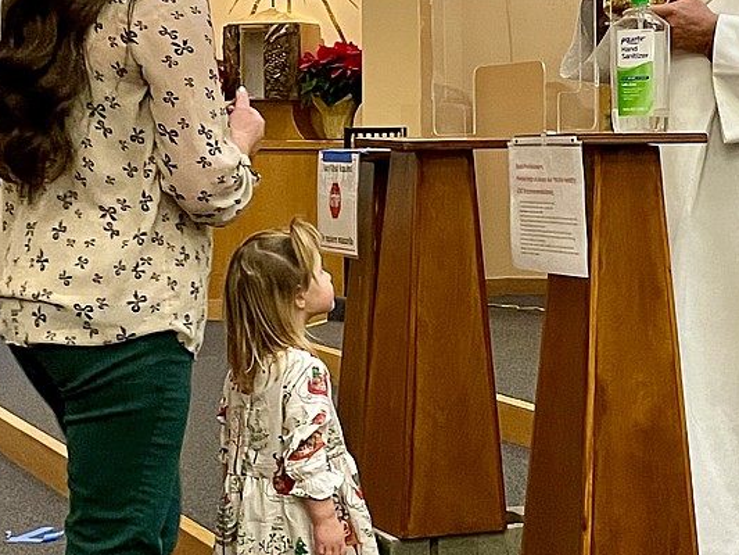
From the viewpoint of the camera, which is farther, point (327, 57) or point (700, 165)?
point (327, 57)

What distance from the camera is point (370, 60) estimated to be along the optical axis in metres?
8.96

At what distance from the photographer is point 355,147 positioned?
11.1 feet

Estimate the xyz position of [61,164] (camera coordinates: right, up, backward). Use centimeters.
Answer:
(-39, 15, -220)

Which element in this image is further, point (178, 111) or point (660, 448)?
point (660, 448)

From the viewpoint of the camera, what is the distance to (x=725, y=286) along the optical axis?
298cm

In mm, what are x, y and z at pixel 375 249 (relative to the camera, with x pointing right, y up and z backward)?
(12, 56, -3333)

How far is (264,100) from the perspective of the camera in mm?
8812

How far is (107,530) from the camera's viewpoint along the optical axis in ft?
7.41

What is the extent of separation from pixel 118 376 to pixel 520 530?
4.24ft

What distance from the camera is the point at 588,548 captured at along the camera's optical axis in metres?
2.58

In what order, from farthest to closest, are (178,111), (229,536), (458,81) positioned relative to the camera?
(458,81) > (229,536) > (178,111)

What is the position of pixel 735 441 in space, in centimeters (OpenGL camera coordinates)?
(66, -30, -299)

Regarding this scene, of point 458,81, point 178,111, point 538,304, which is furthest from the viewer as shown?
point 538,304

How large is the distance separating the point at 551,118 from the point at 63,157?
3.22 ft

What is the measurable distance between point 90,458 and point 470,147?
1.08 metres

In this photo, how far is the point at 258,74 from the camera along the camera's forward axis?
8.97 metres

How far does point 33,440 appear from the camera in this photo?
5202 mm

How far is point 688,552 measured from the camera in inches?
104

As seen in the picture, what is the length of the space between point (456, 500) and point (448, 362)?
0.27 metres

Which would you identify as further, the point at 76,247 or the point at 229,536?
the point at 229,536

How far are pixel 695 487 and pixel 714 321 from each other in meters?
0.30

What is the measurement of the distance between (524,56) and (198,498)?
1897 mm
